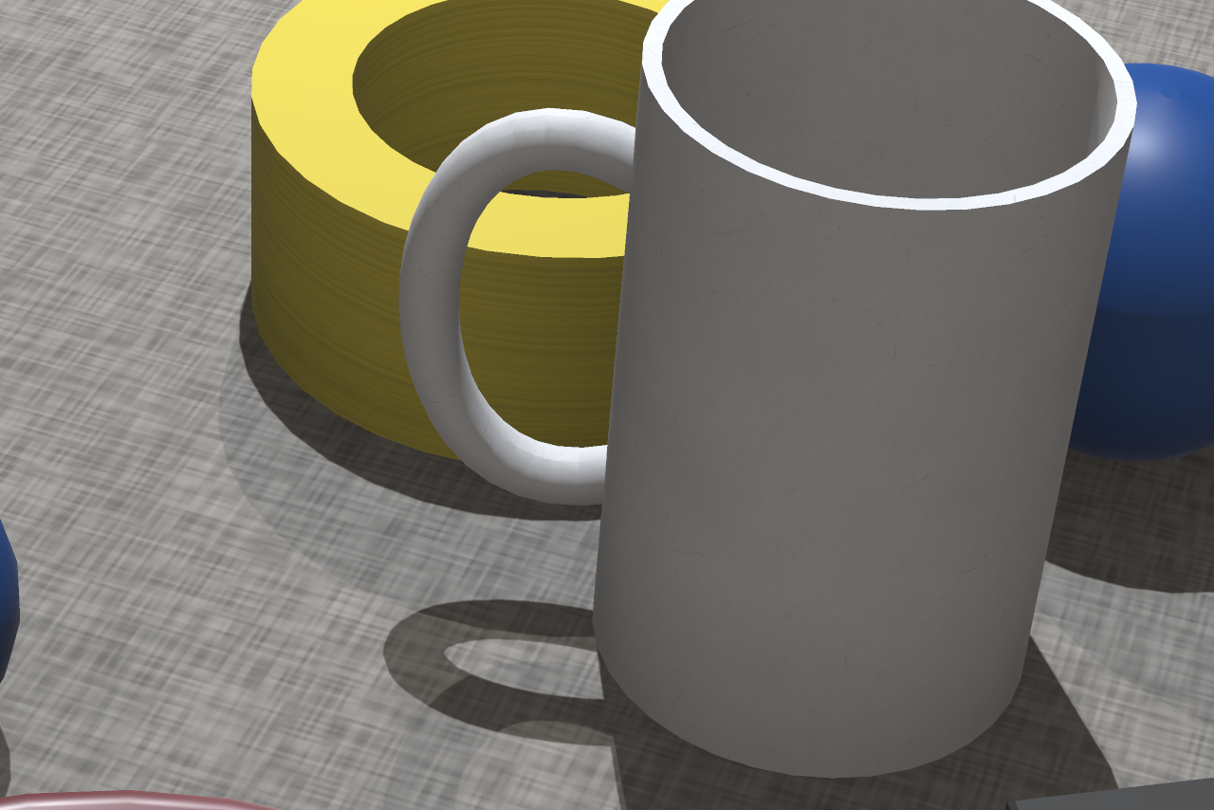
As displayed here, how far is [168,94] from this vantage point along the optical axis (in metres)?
0.665

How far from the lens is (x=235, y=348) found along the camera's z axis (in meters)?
0.593

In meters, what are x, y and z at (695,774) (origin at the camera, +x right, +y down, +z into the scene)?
(0.015, 0.061, 0.508)

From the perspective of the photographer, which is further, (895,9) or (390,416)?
(390,416)

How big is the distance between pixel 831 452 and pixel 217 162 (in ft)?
0.719

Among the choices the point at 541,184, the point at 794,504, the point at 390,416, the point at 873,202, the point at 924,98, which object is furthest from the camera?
the point at 541,184

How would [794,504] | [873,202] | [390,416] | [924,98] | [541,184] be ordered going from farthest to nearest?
1. [541,184]
2. [390,416]
3. [924,98]
4. [794,504]
5. [873,202]

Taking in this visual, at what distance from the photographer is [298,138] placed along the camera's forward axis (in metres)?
0.565

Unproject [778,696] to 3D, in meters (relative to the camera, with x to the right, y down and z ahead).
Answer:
(0.028, 0.048, 0.499)

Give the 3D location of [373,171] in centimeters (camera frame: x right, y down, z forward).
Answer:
(-4.3, -4.3, 55.8)

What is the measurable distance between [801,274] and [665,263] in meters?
0.027

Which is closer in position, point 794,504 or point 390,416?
point 794,504

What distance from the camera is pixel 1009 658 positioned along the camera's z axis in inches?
20.28

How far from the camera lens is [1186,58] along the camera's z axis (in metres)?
0.708

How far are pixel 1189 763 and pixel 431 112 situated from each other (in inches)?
8.24

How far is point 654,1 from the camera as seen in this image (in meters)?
0.615

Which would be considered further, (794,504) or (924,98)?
(924,98)

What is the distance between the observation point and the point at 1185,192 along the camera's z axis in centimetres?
53.6

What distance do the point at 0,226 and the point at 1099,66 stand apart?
0.245 meters

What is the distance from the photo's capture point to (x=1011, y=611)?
1.659 feet

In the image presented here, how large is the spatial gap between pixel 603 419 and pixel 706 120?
7.9 centimetres

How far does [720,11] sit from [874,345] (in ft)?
0.228

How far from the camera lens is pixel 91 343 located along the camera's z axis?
1.938ft
